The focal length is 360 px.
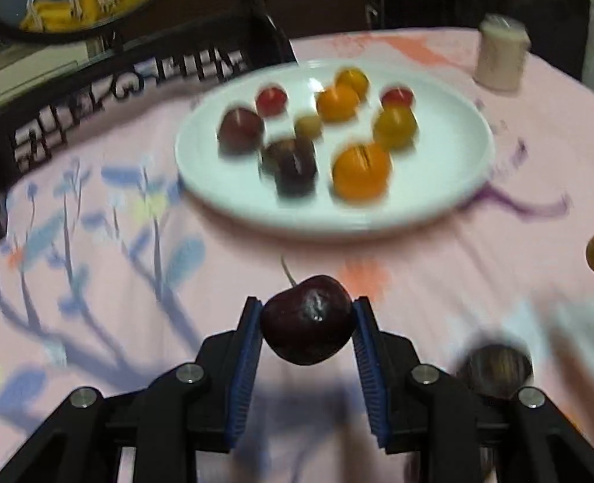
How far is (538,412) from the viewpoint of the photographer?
0.194 feet

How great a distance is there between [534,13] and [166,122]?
1669 millimetres

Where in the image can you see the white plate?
(446,189)

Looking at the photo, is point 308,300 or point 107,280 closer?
point 308,300

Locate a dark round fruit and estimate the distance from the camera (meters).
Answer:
(496, 364), 0.142 meters

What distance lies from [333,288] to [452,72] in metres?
0.426

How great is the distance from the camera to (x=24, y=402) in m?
0.157

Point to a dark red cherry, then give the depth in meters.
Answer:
[306,326], 0.109 meters

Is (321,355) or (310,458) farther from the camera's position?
(310,458)

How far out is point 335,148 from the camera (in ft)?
0.959

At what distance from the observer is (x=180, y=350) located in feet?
0.596

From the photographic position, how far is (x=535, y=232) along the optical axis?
218 millimetres

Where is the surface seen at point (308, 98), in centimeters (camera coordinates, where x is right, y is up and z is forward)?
(1.2, 14.6, 34.8)

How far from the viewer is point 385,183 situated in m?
0.227

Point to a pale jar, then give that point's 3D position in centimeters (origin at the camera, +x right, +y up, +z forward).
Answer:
(502,55), at (24.4, 21.7, 33.3)

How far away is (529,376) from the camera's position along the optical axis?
139 mm

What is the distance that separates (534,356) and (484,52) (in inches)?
14.30

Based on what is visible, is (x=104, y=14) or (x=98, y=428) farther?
(x=104, y=14)

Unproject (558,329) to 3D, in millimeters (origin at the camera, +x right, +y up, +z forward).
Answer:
(154, -56, 168)

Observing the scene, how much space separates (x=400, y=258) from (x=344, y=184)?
0.193ft

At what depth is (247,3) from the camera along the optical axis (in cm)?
35.3
